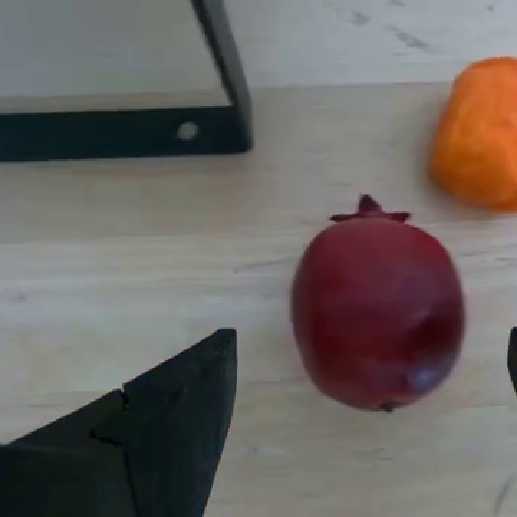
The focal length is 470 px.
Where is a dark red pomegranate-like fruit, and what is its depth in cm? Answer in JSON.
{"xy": [376, 287], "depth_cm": 10.4}
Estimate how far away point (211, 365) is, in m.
0.087
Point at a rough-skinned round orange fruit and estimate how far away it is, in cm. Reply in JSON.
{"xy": [511, 122], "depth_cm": 12.3}
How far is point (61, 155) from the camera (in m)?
0.146
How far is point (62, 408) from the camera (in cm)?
14.0
